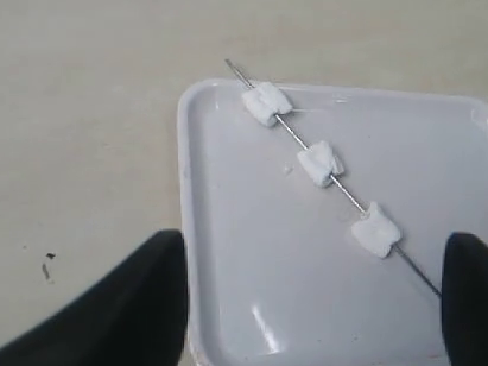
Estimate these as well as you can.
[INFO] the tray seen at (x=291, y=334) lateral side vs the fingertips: left
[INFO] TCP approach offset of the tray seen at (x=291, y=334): 15.6 cm
